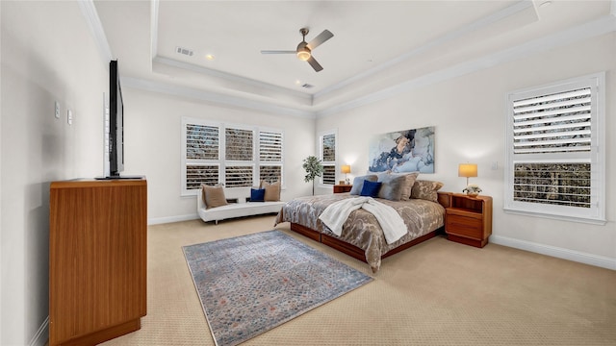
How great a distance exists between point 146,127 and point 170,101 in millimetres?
744

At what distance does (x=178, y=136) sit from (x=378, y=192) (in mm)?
4400

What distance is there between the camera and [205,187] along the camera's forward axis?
5059 mm

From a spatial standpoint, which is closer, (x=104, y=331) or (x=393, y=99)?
(x=104, y=331)

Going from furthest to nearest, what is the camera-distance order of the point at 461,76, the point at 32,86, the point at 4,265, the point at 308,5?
the point at 461,76 > the point at 308,5 > the point at 32,86 > the point at 4,265

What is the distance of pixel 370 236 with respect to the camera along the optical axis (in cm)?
279

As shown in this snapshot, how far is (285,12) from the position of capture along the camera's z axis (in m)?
3.03

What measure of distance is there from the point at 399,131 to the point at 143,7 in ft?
15.2

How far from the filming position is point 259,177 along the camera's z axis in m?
6.34

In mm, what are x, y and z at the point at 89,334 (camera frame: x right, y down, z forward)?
(-1460, 1082, 1573)

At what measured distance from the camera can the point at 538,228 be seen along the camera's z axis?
3.36 m

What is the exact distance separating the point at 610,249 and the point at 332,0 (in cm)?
449

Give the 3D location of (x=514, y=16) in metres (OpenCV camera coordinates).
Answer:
(2.60, -1.97, 2.97)

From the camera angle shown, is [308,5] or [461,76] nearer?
[308,5]

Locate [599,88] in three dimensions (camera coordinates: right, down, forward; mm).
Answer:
(3577, -1035, 2898)

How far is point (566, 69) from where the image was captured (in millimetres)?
3152

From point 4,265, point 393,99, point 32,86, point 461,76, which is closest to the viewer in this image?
point 4,265

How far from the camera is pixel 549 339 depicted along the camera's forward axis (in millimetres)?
1675

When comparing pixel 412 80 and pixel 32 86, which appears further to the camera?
pixel 412 80

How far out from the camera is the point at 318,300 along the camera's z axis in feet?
6.99

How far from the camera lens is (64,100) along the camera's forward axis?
204cm

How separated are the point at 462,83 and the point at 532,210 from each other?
2.33m

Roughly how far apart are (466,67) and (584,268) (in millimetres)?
3279
